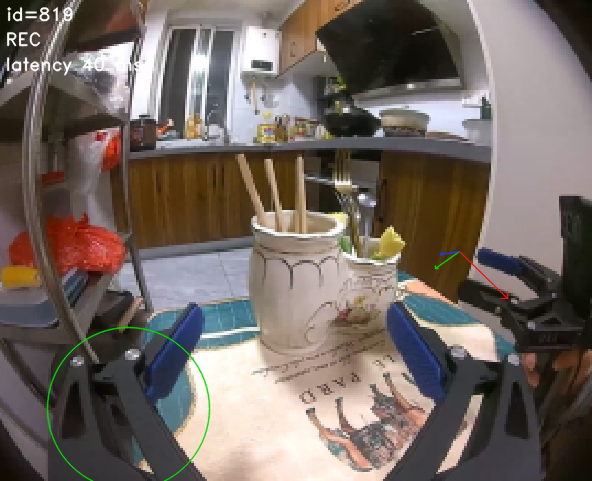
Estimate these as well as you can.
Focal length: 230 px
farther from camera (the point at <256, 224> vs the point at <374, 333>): The point at <374, 333>
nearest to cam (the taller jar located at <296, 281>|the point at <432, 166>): The taller jar located at <296, 281>
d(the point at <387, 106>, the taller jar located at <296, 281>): 1499 millimetres
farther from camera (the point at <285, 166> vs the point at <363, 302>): The point at <285, 166>
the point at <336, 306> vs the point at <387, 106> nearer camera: The point at <336, 306>
